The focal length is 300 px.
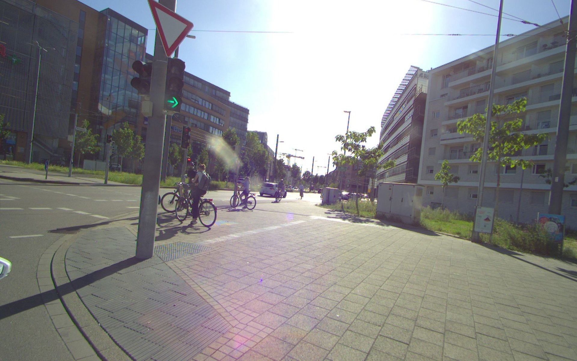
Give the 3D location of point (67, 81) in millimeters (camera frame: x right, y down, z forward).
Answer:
(-37396, -17253, 49850)

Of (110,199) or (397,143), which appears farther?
(397,143)

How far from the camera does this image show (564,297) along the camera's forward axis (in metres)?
4.97

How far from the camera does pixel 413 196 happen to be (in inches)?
551

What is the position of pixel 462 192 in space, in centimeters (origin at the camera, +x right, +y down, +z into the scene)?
(2376, 49, 4086)

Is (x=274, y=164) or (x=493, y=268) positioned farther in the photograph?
(x=274, y=164)

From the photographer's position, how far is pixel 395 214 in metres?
15.0

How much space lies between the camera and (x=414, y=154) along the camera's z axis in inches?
1876

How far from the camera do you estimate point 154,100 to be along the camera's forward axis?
480 centimetres

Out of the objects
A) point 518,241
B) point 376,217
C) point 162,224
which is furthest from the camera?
point 376,217

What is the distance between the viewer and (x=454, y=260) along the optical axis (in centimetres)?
704

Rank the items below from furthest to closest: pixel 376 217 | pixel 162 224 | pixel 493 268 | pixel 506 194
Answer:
pixel 506 194 → pixel 376 217 → pixel 162 224 → pixel 493 268

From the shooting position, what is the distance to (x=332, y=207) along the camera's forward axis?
20.6 meters

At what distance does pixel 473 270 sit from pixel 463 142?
40.4 m

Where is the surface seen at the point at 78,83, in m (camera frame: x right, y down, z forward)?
(-39.68, -18.94, 55.81)

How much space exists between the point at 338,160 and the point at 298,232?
1517cm

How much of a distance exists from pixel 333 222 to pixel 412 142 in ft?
148

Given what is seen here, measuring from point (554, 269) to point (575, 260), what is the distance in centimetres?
256

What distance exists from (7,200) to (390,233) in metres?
12.4

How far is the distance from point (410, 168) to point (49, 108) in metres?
60.8

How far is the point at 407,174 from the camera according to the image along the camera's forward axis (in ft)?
171

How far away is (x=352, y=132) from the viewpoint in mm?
20827
